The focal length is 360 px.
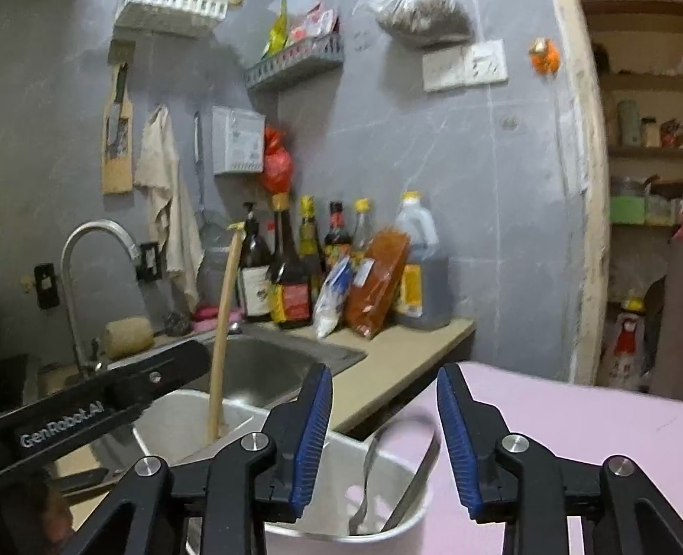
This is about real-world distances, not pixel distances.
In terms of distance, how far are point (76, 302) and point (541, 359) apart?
92.7 centimetres

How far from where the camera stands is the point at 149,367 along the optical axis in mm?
138

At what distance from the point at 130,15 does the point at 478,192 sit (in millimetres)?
824

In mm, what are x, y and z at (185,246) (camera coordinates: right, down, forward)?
(-328, -64, 711)

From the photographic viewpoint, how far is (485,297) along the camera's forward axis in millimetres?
665

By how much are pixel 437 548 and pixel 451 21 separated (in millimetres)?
768

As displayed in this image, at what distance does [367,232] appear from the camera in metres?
0.80

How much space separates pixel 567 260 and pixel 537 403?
1.048 feet

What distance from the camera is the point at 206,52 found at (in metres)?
0.74

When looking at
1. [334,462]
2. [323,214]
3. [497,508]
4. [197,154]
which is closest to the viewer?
[497,508]

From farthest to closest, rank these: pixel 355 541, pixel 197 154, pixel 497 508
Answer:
pixel 197 154
pixel 355 541
pixel 497 508

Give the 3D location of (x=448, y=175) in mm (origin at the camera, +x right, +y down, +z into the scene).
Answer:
(205, -200, 668)

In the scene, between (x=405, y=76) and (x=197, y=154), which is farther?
(x=197, y=154)

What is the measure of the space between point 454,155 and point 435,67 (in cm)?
19.2

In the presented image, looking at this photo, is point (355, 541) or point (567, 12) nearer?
point (355, 541)

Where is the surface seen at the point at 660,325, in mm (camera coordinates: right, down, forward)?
(1236, 187, 1004)

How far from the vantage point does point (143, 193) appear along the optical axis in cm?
68.8

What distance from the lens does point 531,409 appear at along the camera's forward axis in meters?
0.35

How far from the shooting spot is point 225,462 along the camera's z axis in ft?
0.22

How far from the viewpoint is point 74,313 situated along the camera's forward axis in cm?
48.7

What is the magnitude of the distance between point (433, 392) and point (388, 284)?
0.26 metres

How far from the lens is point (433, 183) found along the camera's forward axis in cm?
69.1
